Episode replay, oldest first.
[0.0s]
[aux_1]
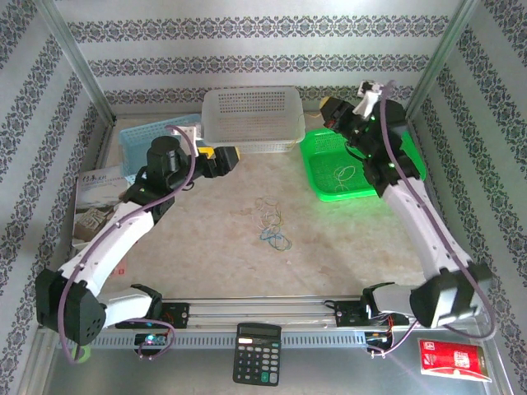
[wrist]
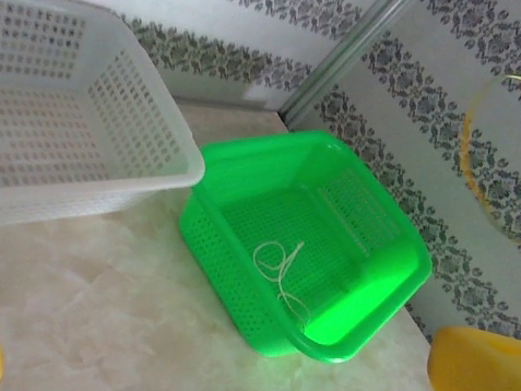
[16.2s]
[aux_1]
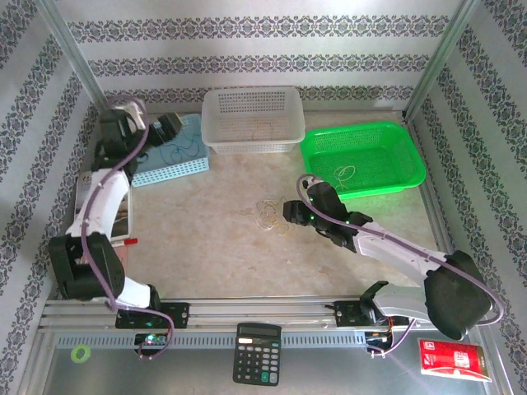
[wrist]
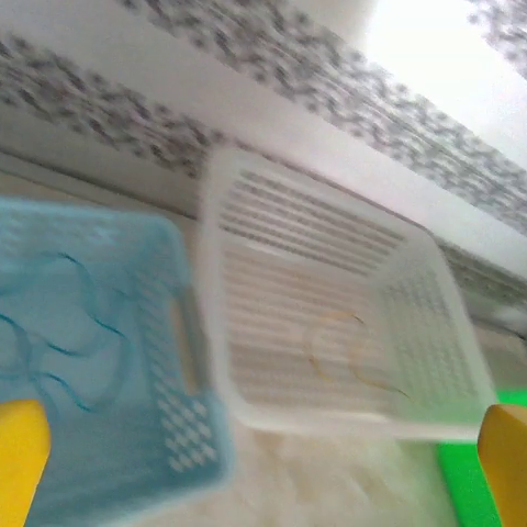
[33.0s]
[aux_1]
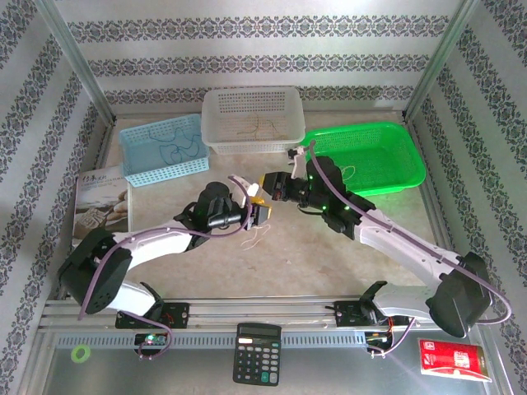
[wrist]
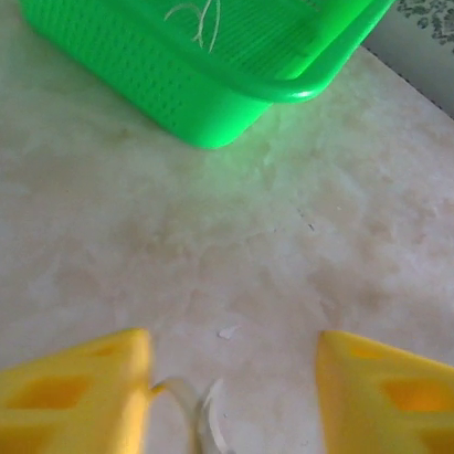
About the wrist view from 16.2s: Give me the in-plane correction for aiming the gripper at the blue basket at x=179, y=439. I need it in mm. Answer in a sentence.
Move 62 millimeters left and 186 millimeters down.
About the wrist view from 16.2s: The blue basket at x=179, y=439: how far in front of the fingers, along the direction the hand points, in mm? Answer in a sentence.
It's 164 millimeters.
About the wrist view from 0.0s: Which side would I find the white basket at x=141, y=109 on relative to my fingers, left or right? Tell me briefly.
left
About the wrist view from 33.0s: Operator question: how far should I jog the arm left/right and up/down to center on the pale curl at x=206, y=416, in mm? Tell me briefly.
Just 13 millimeters left and 125 millimeters down.
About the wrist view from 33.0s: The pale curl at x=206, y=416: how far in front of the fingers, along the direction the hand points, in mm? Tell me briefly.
Around 77 millimeters to go.
